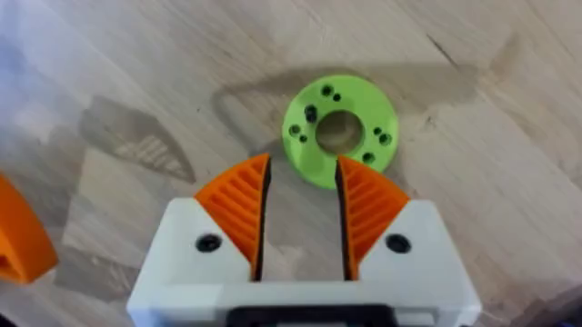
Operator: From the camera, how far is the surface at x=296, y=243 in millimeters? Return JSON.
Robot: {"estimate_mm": 295}
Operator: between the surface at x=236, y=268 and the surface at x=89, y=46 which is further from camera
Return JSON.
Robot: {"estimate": "surface at x=89, y=46"}
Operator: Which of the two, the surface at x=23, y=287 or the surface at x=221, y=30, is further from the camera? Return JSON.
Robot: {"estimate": "surface at x=23, y=287"}
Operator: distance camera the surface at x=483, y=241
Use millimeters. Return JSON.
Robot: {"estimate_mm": 288}
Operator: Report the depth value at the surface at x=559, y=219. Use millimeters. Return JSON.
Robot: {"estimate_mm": 282}
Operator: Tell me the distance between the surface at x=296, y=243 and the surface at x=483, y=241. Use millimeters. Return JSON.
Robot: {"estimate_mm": 162}
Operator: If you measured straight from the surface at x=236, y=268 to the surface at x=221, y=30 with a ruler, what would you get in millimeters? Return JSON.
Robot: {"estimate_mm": 208}
